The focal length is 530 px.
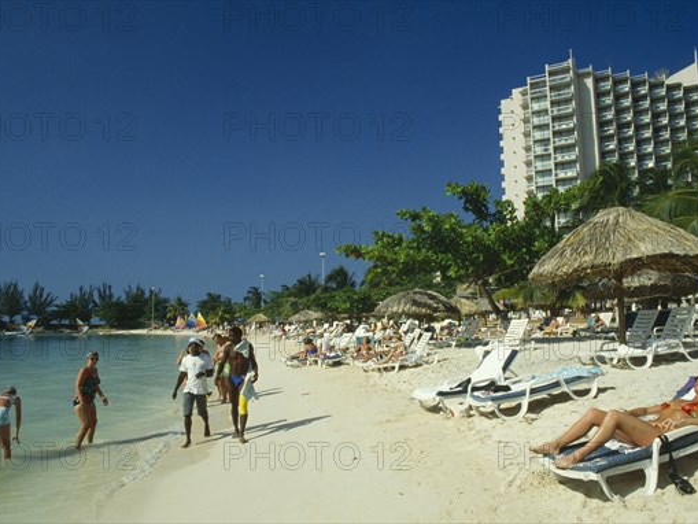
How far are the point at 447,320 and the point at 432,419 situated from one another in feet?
85.5

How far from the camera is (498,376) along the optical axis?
23.1 feet

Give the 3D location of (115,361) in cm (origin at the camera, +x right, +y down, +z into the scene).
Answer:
(-1282, 548, 2921)

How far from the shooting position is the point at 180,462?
6.21 m

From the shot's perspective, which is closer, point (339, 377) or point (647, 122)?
point (339, 377)

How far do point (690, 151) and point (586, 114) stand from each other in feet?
207

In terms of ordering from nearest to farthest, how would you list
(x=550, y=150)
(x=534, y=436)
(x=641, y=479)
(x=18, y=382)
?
(x=641, y=479) → (x=534, y=436) → (x=18, y=382) → (x=550, y=150)

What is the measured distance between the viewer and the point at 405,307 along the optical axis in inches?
675

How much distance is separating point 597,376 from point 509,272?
8.93 metres

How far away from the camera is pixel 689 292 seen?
49.5ft

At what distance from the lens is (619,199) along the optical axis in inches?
1283

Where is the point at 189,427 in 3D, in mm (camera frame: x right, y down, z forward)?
(-2066, 2150, 6884)

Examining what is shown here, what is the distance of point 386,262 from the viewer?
51.9 feet

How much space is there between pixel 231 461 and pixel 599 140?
79.7 metres

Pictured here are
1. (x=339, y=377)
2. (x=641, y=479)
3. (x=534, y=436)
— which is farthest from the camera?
(x=339, y=377)

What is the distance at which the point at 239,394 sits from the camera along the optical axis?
22.4 feet

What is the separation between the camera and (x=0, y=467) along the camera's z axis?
21.7 ft

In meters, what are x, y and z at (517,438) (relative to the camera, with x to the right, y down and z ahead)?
(1.80, 1.88, 5.59)

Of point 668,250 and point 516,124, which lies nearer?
point 668,250

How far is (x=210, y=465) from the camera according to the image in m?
5.92

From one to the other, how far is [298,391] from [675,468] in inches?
342

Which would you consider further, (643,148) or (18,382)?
(643,148)

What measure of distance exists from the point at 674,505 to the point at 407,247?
458 inches
